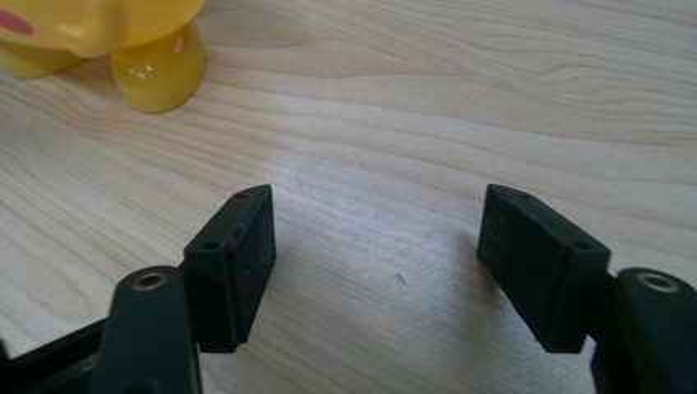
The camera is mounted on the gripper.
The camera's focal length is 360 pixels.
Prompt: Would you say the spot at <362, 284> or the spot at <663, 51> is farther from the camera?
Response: the spot at <663, 51>

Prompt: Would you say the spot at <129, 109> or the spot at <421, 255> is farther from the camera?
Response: the spot at <129, 109>

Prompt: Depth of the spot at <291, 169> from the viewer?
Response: about 12.3 cm

